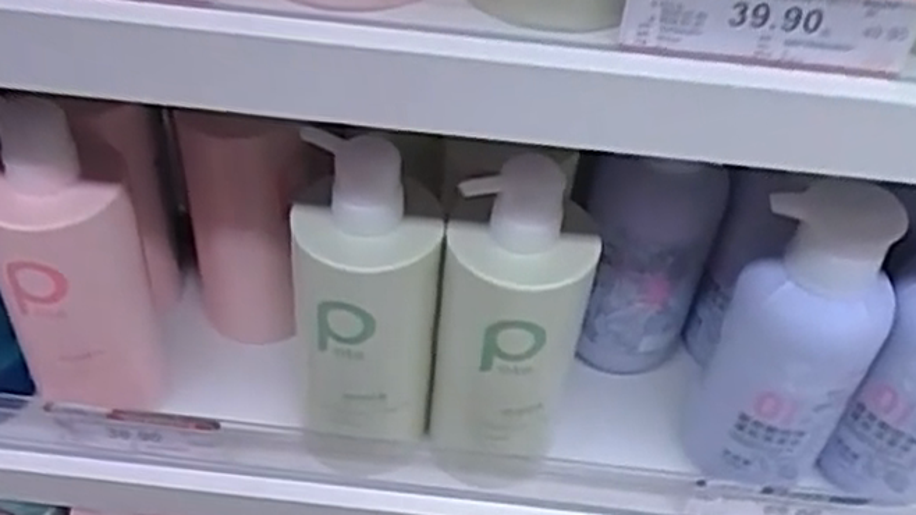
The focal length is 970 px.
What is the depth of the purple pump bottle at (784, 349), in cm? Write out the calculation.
Edges: (861, 180), (746, 481)
Physical size ≈ 17.6 cm
Size in the image = √((861 - 746)² + (481 - 180)²) = 322 px
Depth = focal length × physical size / size in the image = 970 × 17.6 / 322 = 53.0 cm
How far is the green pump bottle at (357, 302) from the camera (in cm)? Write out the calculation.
Edges: (373, 133), (342, 471)
Physical size ≈ 18.9 cm
Size in the image = √((373 - 342)² + (471 - 133)²) = 339 px
Depth = focal length × physical size / size in the image = 970 × 18.9 / 339 = 54.1 cm
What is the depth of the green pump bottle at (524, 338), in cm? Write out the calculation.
Edges: (531, 152), (501, 486)
Physical size ≈ 18.6 cm
Size in the image = √((531 - 501)² + (486 - 152)²) = 335 px
Depth = focal length × physical size / size in the image = 970 × 18.6 / 335 = 53.9 cm
